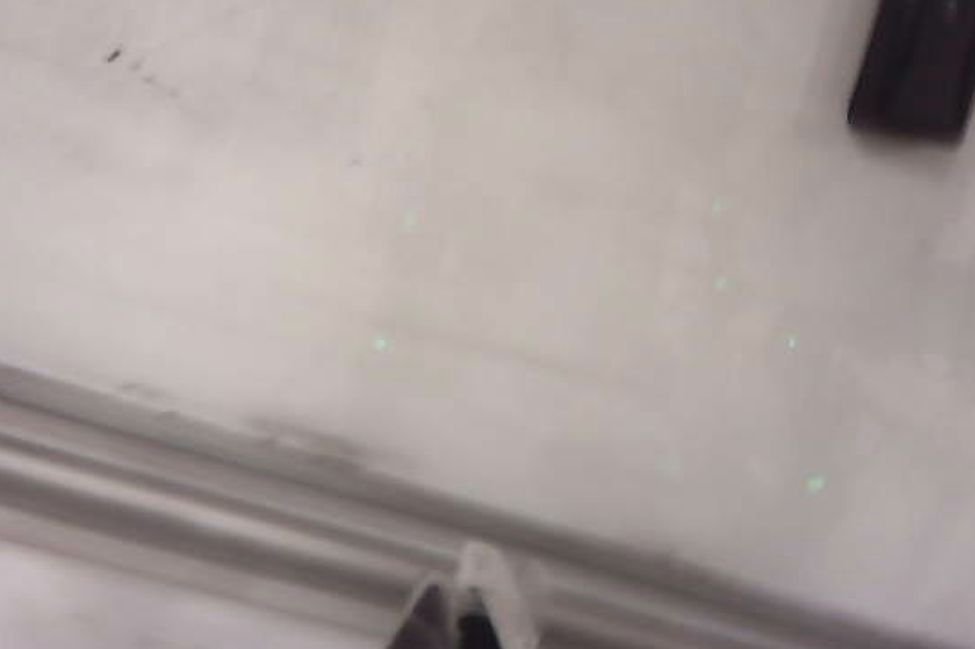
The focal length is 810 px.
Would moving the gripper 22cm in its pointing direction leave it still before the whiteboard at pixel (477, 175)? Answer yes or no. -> yes
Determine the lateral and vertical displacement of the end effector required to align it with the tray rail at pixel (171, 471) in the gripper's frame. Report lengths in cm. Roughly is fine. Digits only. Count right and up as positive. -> [-17, -21]
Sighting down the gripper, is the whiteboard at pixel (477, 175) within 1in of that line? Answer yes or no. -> no
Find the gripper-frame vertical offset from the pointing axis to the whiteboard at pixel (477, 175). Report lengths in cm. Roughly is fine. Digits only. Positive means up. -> -7
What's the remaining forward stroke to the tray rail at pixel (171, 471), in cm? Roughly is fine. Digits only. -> 25
